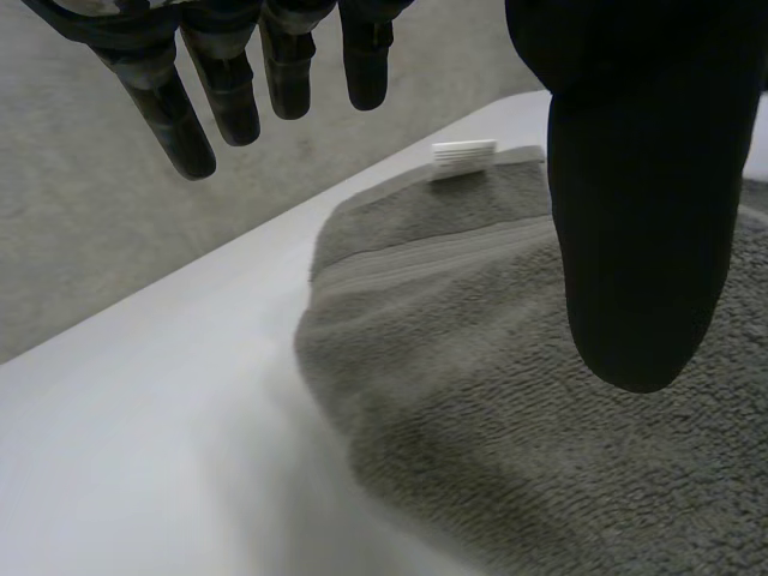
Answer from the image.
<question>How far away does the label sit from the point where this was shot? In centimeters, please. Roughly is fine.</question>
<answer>33 centimeters</answer>
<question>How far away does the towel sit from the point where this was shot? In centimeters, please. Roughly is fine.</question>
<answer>19 centimeters</answer>
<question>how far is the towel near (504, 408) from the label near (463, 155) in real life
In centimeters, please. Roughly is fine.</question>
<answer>20 centimeters</answer>
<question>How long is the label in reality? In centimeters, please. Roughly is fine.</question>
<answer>5 centimeters</answer>
